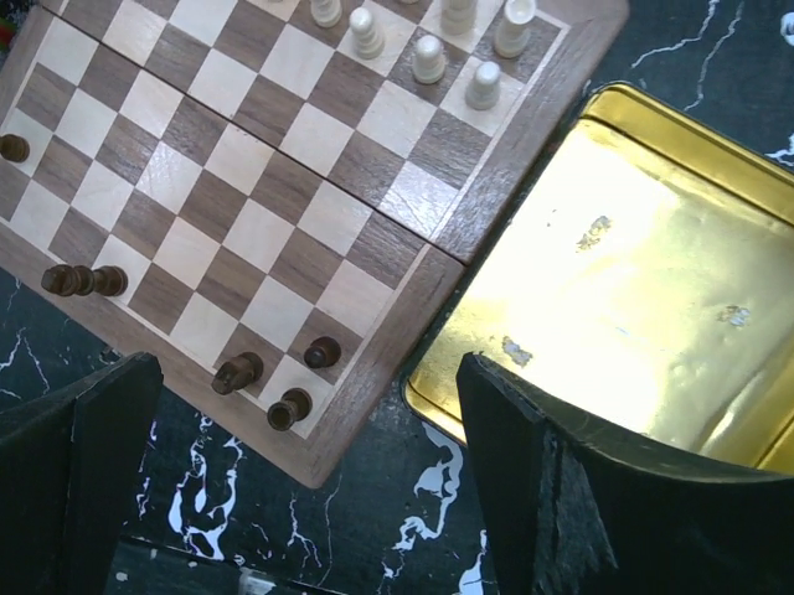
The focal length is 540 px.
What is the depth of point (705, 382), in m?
0.27
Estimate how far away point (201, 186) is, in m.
0.29
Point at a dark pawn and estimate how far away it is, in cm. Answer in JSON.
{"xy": [290, 409], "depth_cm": 25.5}
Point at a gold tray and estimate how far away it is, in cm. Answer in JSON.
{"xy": [659, 298], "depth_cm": 26.8}
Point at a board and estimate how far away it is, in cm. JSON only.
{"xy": [268, 265], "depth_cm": 28.5}
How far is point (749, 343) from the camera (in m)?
0.26
